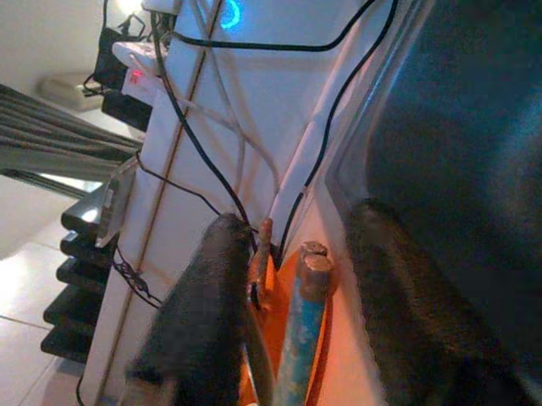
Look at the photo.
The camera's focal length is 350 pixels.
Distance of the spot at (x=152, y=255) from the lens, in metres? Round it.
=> About 0.53 m
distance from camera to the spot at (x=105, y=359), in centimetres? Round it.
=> About 63 cm
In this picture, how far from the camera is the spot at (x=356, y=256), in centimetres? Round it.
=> About 9 cm
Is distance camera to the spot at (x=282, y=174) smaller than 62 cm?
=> Yes
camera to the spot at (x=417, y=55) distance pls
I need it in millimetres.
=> About 334 mm
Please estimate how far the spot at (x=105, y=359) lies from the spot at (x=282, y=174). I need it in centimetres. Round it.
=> About 47 cm
